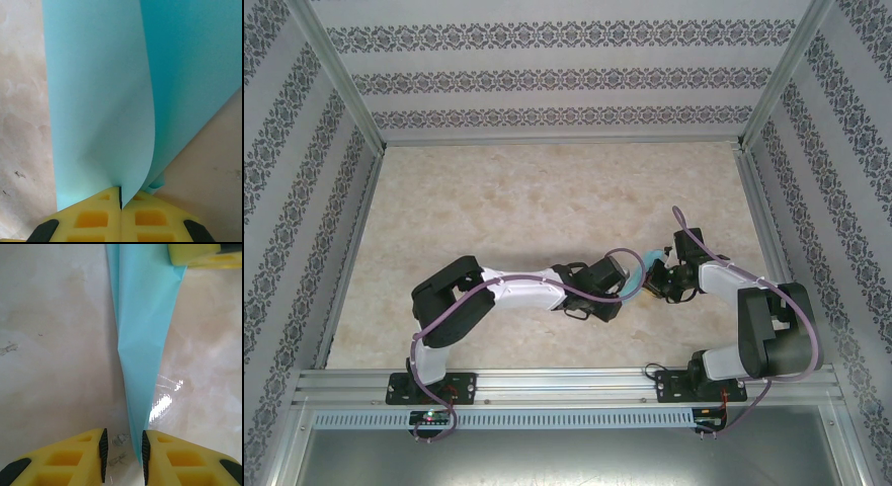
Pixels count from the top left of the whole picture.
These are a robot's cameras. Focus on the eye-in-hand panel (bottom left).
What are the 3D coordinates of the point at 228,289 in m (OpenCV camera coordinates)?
(0.065, -0.046, 0.119)

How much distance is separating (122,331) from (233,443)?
0.10m

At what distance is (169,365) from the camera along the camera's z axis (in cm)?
10.9

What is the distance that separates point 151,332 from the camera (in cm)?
10.2

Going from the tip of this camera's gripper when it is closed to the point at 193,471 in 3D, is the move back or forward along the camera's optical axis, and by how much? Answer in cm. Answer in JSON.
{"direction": "back", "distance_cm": 3.6}

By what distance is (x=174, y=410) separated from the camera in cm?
11.0

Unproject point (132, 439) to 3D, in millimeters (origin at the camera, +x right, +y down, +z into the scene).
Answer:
(6, 39, 103)

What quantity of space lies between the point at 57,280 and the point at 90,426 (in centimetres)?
7.2

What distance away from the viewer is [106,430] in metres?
0.09

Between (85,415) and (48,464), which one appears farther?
(85,415)

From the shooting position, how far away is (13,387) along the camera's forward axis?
91 millimetres

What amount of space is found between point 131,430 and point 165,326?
2.26 inches

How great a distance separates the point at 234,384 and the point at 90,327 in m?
0.09

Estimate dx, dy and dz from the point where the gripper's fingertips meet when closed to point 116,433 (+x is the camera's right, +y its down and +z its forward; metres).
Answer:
(-0.004, 0.001, 0.009)

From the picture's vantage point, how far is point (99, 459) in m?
0.08

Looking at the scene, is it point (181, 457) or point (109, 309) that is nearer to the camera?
point (181, 457)

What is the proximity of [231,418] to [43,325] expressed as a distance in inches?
4.70

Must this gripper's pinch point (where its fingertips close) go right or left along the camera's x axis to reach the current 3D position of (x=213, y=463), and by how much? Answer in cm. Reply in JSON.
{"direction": "right", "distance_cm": 2.7}

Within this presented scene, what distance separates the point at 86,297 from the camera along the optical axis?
3.88 inches

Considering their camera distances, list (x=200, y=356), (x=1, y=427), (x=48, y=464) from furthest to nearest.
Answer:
(x=200, y=356), (x=1, y=427), (x=48, y=464)

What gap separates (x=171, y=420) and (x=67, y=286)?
0.290 feet

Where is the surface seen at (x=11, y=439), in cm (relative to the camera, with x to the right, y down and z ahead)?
(-5.0, 3.4, 9.0)

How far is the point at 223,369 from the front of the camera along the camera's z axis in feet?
0.39

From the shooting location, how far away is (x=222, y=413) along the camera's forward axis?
11.8 centimetres

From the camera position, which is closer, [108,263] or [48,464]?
[48,464]

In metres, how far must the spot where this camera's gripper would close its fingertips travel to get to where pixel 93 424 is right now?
0.02

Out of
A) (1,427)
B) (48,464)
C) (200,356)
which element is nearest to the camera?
(48,464)
